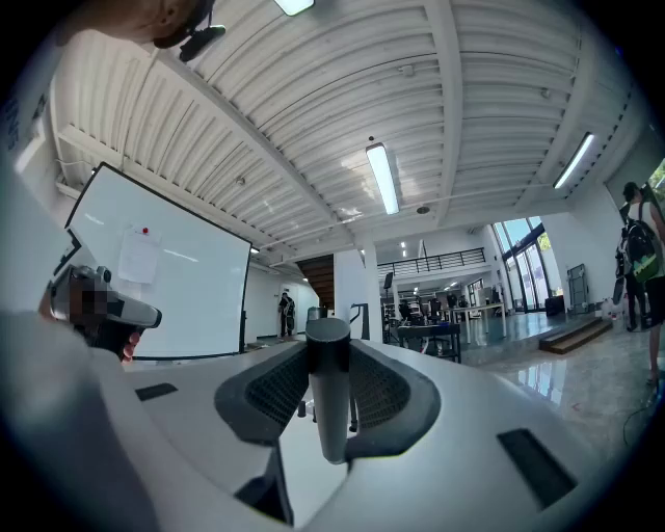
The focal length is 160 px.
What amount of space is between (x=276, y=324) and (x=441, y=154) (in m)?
5.721

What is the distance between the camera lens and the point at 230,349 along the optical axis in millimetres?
905

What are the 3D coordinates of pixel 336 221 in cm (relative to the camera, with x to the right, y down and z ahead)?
(5.4, -73.5, 272.0)

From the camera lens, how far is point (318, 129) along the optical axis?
1305 mm

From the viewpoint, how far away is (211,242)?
93.2 centimetres

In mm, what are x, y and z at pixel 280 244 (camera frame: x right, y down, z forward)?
(-1291, -456, 3699)

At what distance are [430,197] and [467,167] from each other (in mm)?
749

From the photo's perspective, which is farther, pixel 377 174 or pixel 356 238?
pixel 356 238

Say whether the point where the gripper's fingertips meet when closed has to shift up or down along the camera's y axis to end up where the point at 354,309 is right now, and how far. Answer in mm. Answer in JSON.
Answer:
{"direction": "down", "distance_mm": 978}

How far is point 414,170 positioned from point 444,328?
2.308 metres

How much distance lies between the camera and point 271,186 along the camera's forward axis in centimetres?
203.7

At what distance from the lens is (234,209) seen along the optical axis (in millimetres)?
2428

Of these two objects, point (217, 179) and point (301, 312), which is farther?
point (301, 312)

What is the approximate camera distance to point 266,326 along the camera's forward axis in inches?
178.60

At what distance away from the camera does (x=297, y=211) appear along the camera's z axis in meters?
2.629

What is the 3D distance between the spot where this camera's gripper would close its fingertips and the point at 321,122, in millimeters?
1826

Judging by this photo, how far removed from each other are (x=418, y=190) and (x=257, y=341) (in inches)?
211.12

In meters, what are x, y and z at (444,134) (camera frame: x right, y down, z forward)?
(1.190, -1.381, 1.184)

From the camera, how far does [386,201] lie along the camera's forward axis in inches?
76.34

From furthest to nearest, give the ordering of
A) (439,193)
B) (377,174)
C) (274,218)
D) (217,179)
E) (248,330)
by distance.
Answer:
(248,330) → (274,218) → (439,193) → (217,179) → (377,174)

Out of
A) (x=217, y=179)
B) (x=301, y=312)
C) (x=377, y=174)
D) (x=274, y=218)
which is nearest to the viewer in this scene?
(x=377, y=174)

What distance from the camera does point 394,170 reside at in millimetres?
1803

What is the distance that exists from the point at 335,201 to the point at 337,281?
1.879m

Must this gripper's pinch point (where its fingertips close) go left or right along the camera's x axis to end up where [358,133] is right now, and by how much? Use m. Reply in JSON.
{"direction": "right", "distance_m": 0.276}

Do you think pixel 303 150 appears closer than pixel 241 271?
No

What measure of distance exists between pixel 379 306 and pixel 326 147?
105.01 inches

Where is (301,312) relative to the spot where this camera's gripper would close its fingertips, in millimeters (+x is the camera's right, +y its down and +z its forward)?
(-1057, 1616, 5066)
